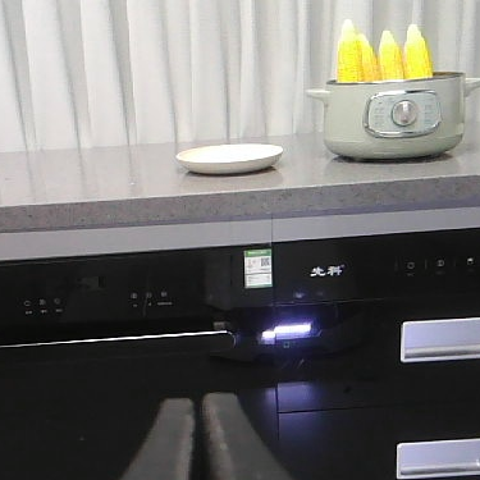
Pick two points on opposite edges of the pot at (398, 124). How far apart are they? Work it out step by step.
True size ≈ 12.4 cm
Edge pixels: (395, 81), (401, 157)
Size in the image = √((401 - 395)² + (157 - 81)²) = 76 px
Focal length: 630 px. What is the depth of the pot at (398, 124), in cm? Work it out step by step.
Depth = focal length · true size / size in the image = 630 · 12.4 / 76 = 102.8 cm
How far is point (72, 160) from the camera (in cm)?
138.8
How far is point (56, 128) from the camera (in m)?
1.570
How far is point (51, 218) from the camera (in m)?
0.987
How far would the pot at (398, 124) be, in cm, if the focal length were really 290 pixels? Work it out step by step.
Depth = focal length · true size / size in the image = 290 · 12.4 / 76 = 47.3 cm
